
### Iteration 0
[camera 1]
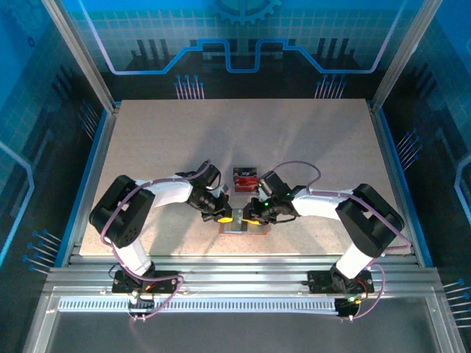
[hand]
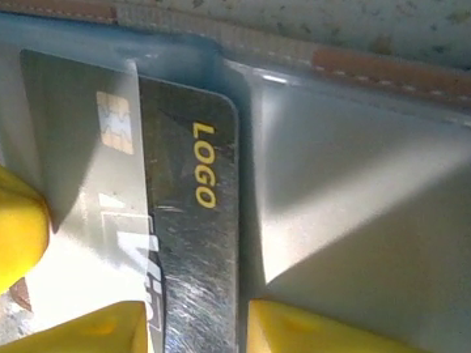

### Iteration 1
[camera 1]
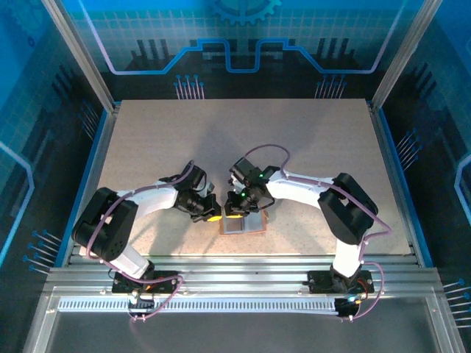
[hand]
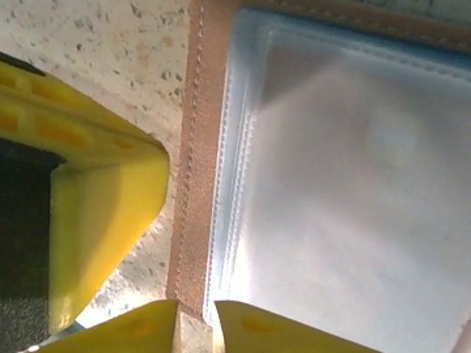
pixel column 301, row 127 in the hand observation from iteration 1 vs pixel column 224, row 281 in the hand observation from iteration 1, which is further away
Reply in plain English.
Of the two, pixel column 301, row 127 in the hand observation from iteration 1 and pixel column 224, row 281 in the hand observation from iteration 1, the farther is pixel column 224, row 281 in the hand observation from iteration 1.
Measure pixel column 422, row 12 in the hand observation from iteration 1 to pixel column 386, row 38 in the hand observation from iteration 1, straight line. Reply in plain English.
From pixel column 422, row 12 in the hand observation from iteration 1 to pixel column 386, row 38 in the hand observation from iteration 1 it is 0.8cm.
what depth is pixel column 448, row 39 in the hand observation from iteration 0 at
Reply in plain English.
Pixel column 448, row 39 in the hand observation from iteration 0 lies at roughly 6.5cm from the camera.
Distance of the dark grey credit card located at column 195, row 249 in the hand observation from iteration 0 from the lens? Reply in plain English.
The dark grey credit card located at column 195, row 249 in the hand observation from iteration 0 sits 9.7cm from the camera.
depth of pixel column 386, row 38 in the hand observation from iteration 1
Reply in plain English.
Pixel column 386, row 38 in the hand observation from iteration 1 is at a depth of 9.4cm.
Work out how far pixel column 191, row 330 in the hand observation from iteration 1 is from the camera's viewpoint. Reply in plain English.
The picture puts pixel column 191, row 330 in the hand observation from iteration 1 at a depth of 17.9cm.
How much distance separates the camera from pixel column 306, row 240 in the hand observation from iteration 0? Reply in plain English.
The depth of pixel column 306, row 240 in the hand observation from iteration 0 is 8.4cm.
